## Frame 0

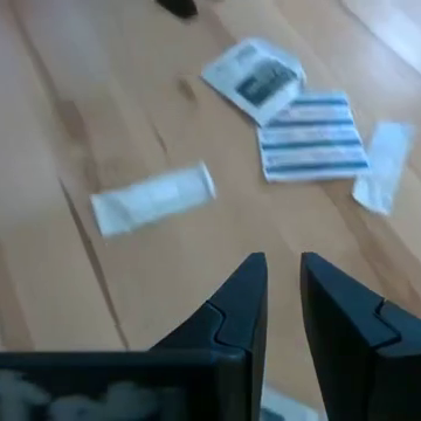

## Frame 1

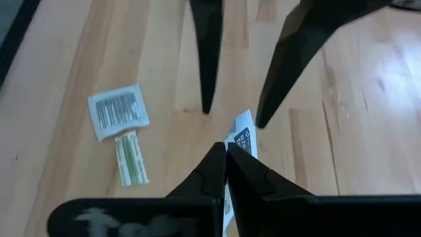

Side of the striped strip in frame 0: right.
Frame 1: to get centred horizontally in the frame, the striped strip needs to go right.
